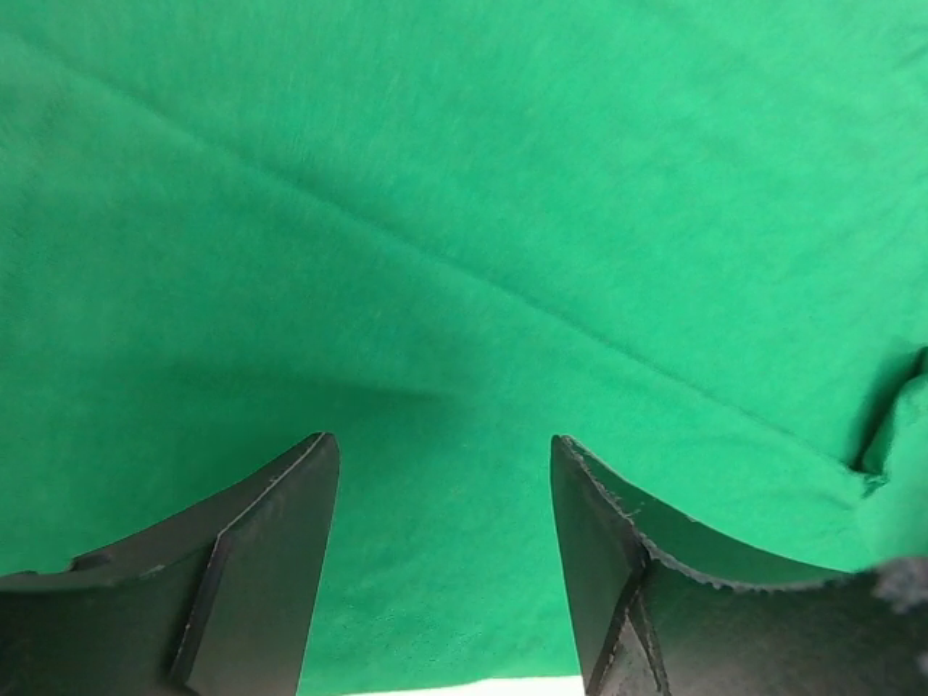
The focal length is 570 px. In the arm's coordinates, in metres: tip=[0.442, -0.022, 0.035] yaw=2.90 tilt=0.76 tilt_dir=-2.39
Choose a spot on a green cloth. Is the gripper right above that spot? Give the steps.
Green cloth: pixel (445, 232)
Where the gripper would land: (411, 420)
Error right in the image: about 0.010 m
Error up in the image: about 0.055 m
Image right, in the arm's axes = (cos(yaw), sin(yaw)) = (cos(2.90), sin(2.90)) = (-0.971, 0.239)
Image up, in the arm's axes = (-sin(yaw), cos(yaw)) = (-0.239, -0.971)
Move = error right * image right + error up * image up = 0.010 * (-0.971, 0.239) + 0.055 * (-0.239, -0.971) = (-0.023, -0.051) m
Goal = tip + move = (0.442, -0.022) + (-0.023, -0.051) = (0.419, -0.073) m
Length of the move = sqrt((-0.023)^2 + (-0.051)^2) = 0.056 m
Lined up (within 0.02 m)? 0.056 >= 0.02, so no
